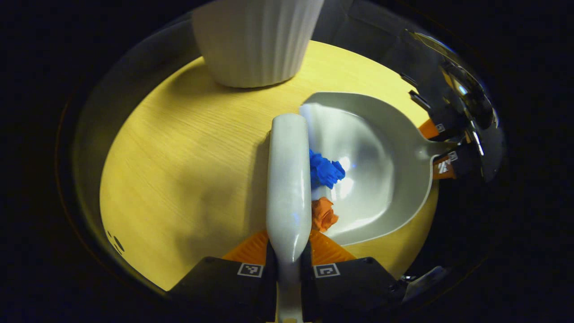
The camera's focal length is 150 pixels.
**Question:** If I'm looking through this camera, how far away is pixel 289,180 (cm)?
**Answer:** Maybe 11.6 cm.

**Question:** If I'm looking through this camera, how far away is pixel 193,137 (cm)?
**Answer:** 17.2 cm from the camera.

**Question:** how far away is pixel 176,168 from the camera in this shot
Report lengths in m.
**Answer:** About 0.158 m from the camera.

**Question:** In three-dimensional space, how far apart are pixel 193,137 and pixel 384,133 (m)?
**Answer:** Close to 0.283 m.

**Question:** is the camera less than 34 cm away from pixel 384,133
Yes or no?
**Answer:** yes

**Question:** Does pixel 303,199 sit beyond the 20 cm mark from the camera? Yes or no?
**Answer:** no

